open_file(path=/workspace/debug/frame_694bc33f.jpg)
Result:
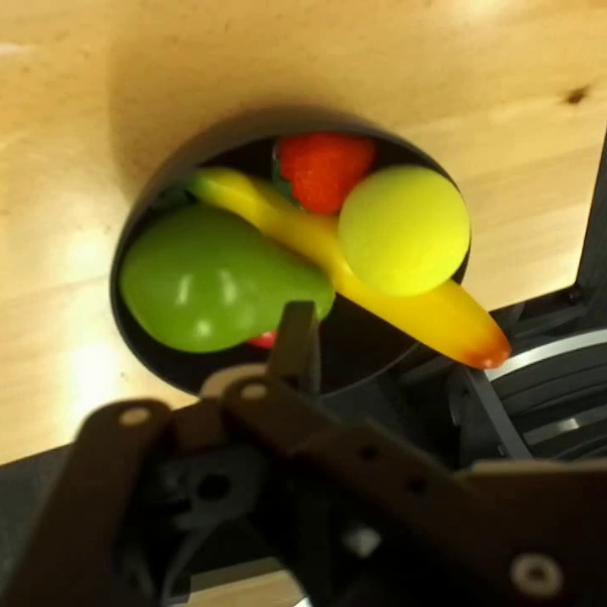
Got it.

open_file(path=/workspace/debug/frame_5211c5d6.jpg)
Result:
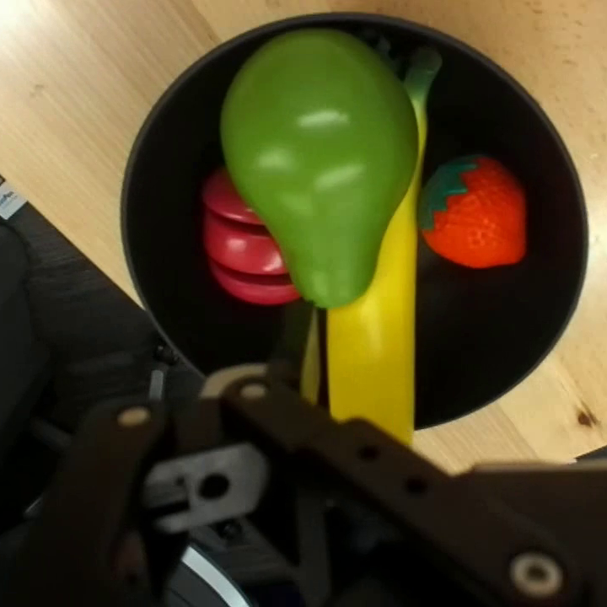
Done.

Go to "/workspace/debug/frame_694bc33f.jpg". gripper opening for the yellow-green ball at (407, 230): 62 millimeters
